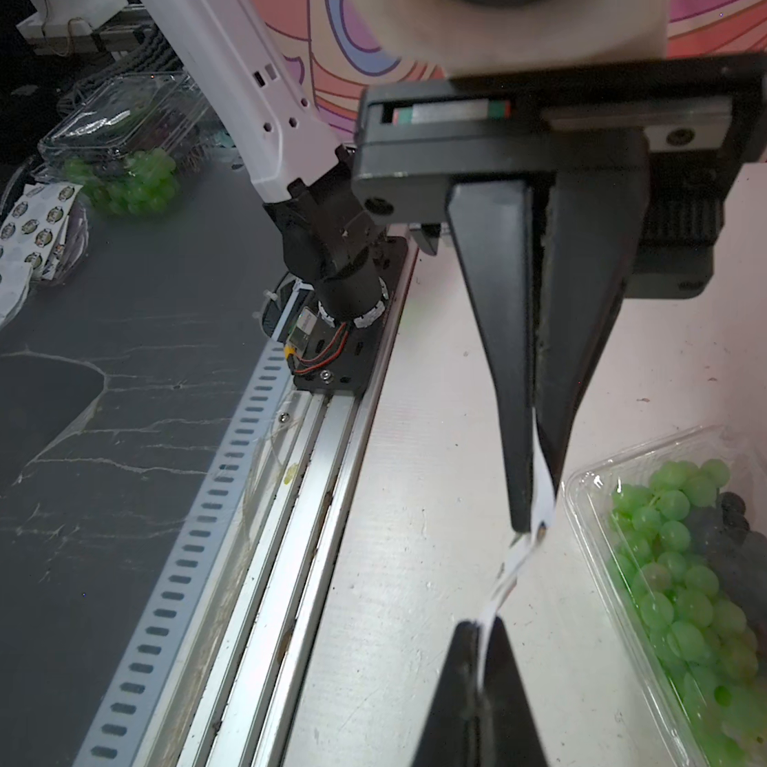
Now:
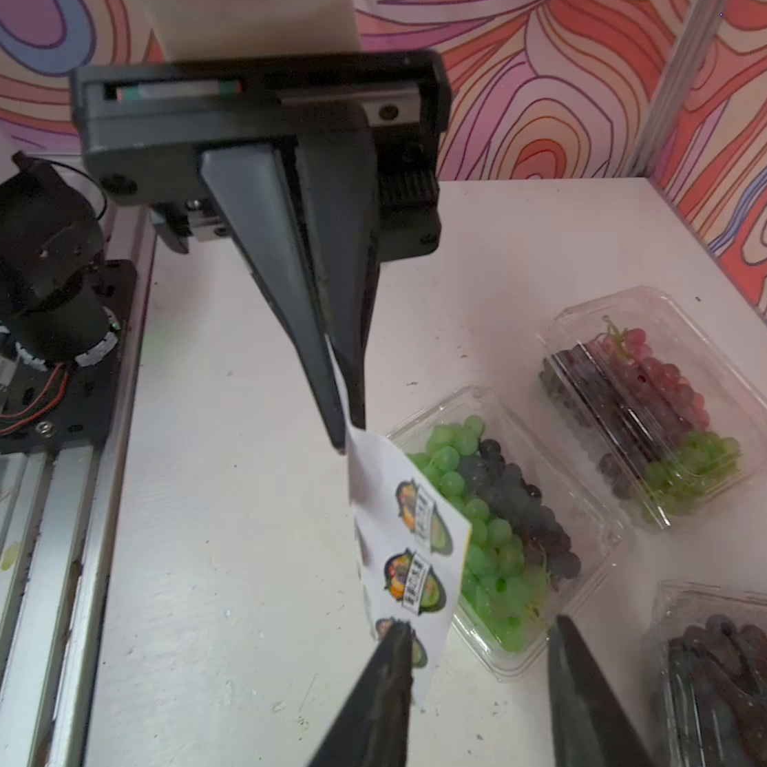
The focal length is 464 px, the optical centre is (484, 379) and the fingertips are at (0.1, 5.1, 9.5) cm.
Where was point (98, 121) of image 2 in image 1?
[370, 146]
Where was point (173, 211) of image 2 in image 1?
[428, 224]
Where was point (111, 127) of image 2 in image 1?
[379, 153]
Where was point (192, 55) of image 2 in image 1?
[470, 69]
